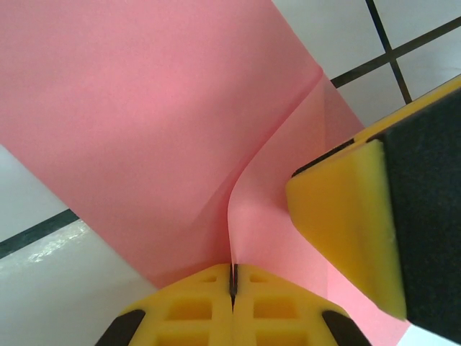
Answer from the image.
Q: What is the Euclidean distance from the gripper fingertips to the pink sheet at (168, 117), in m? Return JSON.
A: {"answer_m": 0.057}
